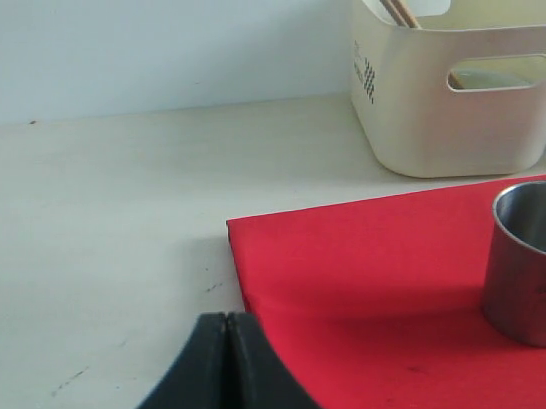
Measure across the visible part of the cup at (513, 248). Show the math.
Real size: about 9.2 cm
Endpoints: (513, 186), (513, 338)
Size in the image = 338 - 186 = 152 px
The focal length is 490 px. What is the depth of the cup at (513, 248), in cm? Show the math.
Depth = focal length * real size / size in the image = 490 * 9.2 / 152 = 29.7 cm
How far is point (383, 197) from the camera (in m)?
0.436
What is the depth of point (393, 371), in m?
0.293
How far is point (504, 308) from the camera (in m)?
0.299
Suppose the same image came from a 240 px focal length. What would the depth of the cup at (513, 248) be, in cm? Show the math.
Depth = focal length * real size / size in the image = 240 * 9.2 / 152 = 14.5 cm
